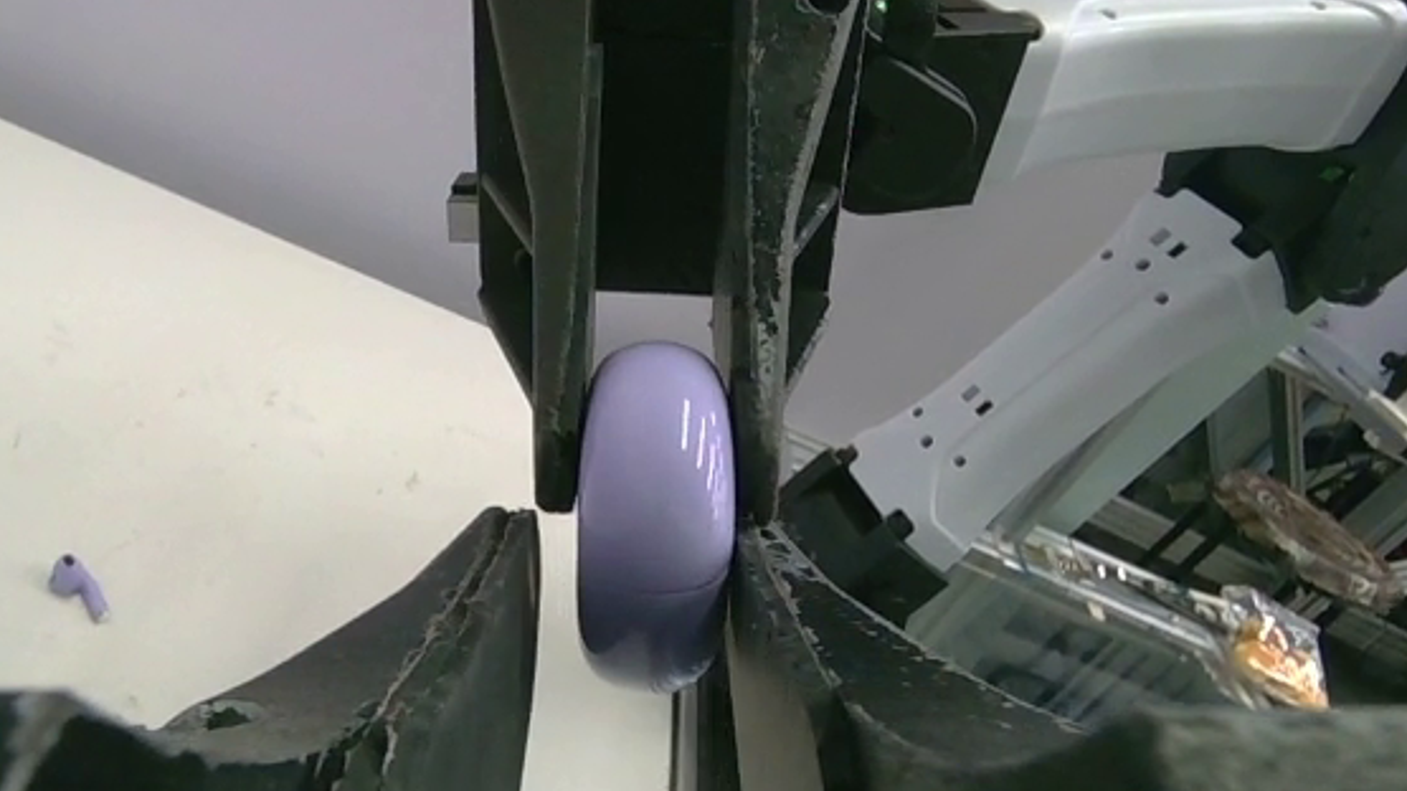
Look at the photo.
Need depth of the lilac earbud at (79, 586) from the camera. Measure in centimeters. 41.5 cm
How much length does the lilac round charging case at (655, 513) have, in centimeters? 4.6 cm
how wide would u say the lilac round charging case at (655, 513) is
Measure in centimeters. 1.9 cm
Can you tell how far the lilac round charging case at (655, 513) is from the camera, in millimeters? 120 mm
